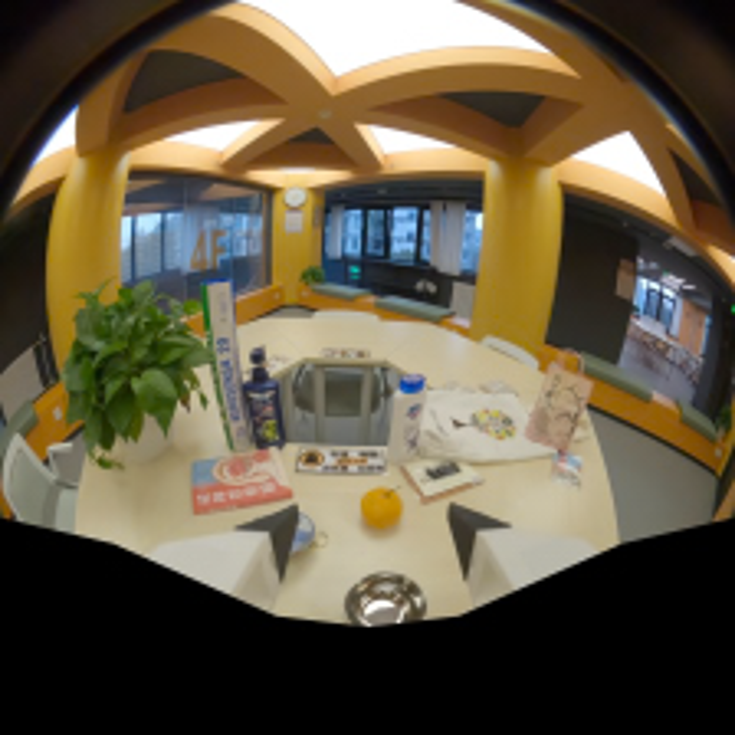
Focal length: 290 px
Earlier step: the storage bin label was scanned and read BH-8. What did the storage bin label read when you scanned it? BH-8
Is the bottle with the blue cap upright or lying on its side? Upright.
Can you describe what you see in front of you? I see a pale table holding assorted items such as a plant, bottles, a fruit and a metal bowl, in a room with yellow pillars and large windows.
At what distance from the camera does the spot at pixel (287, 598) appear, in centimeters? Approx. 30.4 cm
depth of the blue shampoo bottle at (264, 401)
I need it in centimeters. Approx. 56.4 cm
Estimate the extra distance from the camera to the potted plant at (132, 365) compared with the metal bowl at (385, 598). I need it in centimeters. Approx. 12.3 cm
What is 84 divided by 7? 12
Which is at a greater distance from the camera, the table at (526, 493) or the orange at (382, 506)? The table
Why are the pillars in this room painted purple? They're yellow, not purple.
